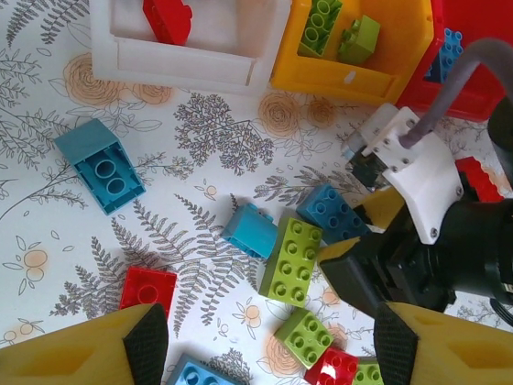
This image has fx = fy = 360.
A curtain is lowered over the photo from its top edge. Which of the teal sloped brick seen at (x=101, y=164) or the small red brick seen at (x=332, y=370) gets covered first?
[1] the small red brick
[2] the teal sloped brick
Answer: 2
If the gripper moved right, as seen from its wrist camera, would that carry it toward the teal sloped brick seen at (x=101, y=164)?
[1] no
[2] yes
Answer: 1
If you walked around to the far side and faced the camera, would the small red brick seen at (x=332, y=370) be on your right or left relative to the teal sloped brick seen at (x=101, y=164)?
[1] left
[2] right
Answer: 1
